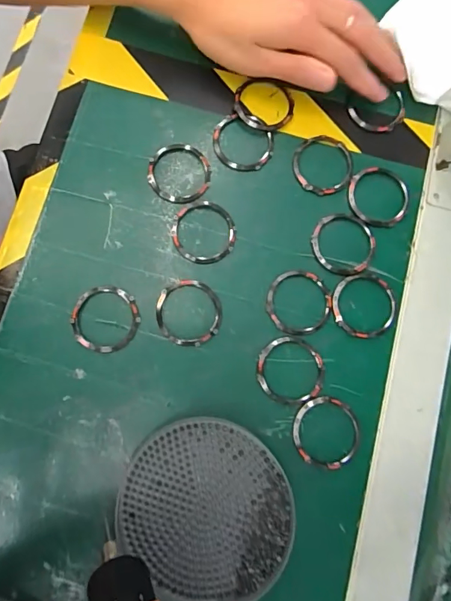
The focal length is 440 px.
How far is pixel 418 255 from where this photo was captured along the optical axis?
0.35 m

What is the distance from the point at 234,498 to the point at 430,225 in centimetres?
24.9

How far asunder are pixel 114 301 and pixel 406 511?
0.25 meters

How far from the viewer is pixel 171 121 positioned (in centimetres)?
33.3

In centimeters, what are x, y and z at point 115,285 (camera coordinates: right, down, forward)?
(-8.4, -1.4, 32.0)

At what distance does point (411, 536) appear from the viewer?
33.6 centimetres

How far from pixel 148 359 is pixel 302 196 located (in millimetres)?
171

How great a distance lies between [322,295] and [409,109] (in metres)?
0.17

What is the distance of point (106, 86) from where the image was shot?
12.98 inches

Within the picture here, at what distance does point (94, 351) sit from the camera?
0.32m

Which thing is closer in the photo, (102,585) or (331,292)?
(102,585)

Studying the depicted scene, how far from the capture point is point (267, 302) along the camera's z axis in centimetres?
33.1

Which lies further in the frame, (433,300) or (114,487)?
(433,300)

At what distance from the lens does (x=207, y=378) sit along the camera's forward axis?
32.3cm

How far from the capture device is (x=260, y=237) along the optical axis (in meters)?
0.34

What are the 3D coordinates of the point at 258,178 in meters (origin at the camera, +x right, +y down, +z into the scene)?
(0.023, -0.099, 0.339)

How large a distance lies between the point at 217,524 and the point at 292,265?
186mm

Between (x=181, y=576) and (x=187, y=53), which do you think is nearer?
(x=181, y=576)

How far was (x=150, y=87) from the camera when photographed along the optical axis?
33.3cm

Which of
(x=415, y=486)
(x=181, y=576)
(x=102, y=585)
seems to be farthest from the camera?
(x=415, y=486)

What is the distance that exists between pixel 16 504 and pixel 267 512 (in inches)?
6.65

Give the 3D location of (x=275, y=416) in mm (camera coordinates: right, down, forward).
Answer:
(32, 79, 328)

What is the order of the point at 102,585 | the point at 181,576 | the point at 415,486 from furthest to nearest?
the point at 415,486 → the point at 181,576 → the point at 102,585
